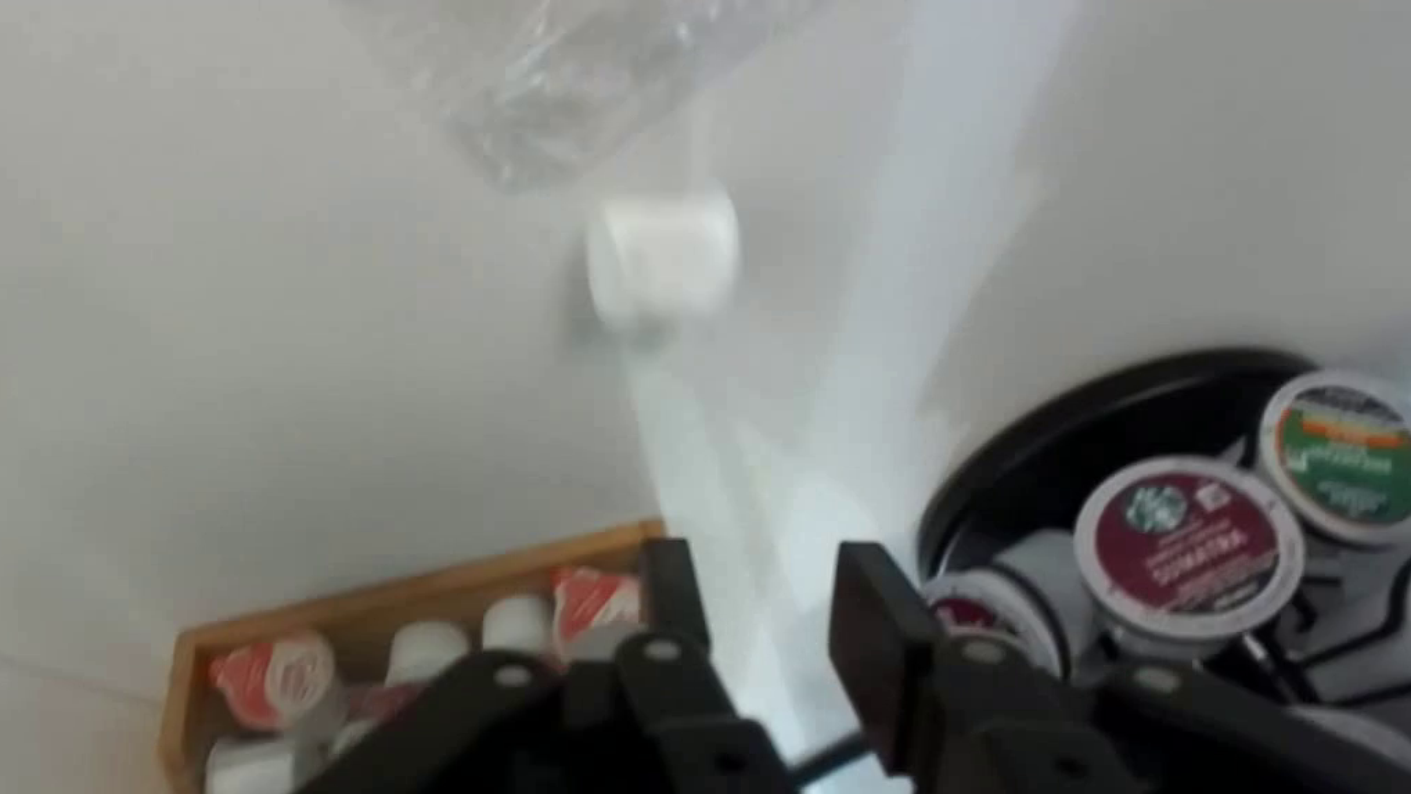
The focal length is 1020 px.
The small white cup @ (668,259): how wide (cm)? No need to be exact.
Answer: 4 cm wide.
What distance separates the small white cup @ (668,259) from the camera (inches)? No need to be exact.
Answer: Roughly 10 in.
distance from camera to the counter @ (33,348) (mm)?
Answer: About 255 mm.
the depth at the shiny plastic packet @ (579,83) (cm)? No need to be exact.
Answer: The shiny plastic packet @ (579,83) sits about 22 cm away.
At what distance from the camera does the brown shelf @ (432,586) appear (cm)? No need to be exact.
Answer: Depth: 33 cm.
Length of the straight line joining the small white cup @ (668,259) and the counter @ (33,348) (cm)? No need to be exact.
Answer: Around 16 cm.
